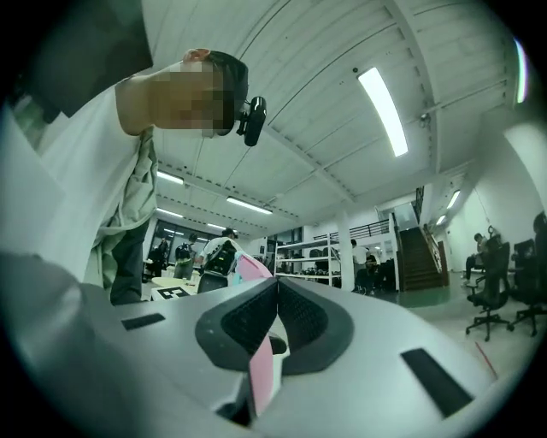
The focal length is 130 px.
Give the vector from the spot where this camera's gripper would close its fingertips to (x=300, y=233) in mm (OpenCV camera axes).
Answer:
(916, 629, 4805)

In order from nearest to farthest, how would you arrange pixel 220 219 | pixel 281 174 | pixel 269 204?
pixel 281 174 < pixel 269 204 < pixel 220 219

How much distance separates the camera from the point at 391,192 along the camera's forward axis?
2393mm

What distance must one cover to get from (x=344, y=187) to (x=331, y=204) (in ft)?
2.640

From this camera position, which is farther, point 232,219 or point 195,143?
point 232,219

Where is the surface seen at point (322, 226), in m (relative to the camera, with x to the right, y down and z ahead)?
(1.651, 0.392, 4.512)

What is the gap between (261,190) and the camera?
122.91 inches

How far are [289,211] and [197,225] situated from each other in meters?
3.850

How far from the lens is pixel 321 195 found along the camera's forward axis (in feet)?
10.215

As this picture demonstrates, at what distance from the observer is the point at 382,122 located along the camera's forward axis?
970 mm

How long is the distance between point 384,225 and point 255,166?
4784 millimetres

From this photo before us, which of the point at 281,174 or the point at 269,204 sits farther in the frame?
the point at 269,204

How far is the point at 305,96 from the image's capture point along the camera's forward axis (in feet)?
3.873

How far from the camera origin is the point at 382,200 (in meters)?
2.540

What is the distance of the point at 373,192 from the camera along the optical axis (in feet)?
8.886

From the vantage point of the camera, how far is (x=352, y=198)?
294.5 centimetres

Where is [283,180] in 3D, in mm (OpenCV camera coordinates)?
(140, -747, 2743)

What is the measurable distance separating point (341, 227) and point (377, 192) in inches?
50.49

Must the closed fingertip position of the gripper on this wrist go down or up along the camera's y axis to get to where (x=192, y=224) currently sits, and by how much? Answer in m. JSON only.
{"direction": "down", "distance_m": 0.329}

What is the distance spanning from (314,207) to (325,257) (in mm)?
1467

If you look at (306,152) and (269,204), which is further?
(269,204)

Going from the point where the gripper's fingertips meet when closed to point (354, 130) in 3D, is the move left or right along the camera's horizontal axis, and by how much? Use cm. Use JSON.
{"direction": "right", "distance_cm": 110.6}

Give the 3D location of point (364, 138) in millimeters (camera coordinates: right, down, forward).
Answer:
(1317, -1162, 1555)

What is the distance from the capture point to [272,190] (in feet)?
10.131

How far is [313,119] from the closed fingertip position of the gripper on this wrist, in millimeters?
1944

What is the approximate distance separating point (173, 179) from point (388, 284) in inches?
261.95

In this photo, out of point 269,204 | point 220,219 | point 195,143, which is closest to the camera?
point 195,143
